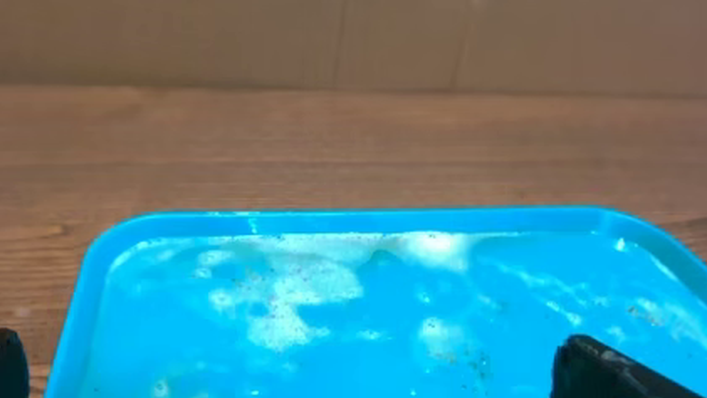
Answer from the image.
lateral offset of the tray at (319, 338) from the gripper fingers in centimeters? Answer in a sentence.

The left-right offset of the tray with respect to the end effector is 1.7 cm to the right.

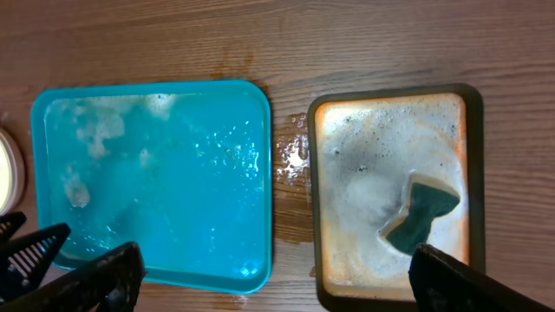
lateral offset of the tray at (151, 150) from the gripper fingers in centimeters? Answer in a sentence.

The left-right offset of the tray at (151, 150) with respect to the end effector is 19.2 cm to the left.

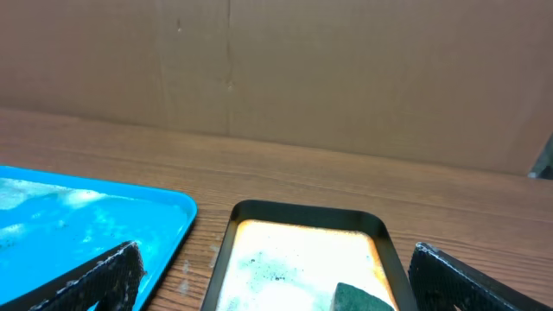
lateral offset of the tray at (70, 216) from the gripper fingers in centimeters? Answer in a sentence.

The left-right offset of the tray at (70, 216) with respect to the end effector is 26.5 cm to the left.

